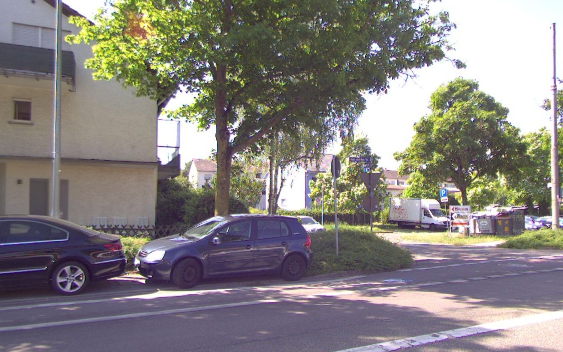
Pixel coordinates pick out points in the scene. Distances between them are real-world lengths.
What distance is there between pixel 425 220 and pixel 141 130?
3353 cm

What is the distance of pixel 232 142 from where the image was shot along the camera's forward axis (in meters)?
13.3

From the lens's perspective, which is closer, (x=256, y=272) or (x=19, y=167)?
(x=256, y=272)

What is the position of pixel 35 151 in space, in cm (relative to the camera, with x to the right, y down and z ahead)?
(-924, -86, 1692)

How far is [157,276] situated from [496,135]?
24.7m

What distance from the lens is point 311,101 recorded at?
454 inches

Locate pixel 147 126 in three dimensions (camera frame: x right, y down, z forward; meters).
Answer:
(-5.49, -1.94, 18.51)

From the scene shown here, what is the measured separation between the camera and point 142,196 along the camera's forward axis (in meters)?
18.3

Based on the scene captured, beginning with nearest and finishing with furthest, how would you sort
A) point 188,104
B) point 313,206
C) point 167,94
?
point 167,94 → point 188,104 → point 313,206

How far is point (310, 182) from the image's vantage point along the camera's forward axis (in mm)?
48532

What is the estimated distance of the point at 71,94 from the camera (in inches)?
690

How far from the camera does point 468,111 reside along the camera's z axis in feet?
86.3

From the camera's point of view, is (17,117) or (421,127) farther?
(421,127)

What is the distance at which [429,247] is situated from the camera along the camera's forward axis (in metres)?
18.5

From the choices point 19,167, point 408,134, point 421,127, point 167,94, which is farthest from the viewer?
point 408,134

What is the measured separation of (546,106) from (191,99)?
17.9 metres

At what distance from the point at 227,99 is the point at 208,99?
194 cm

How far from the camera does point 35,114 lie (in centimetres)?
1699

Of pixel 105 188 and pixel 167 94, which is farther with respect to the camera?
pixel 105 188

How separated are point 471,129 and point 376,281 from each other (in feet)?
63.8

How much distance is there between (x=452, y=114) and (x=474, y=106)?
1.89 meters

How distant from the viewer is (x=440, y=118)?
26.3 metres

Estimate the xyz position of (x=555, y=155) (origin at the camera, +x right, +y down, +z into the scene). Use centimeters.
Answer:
(1461, -103, 2378)
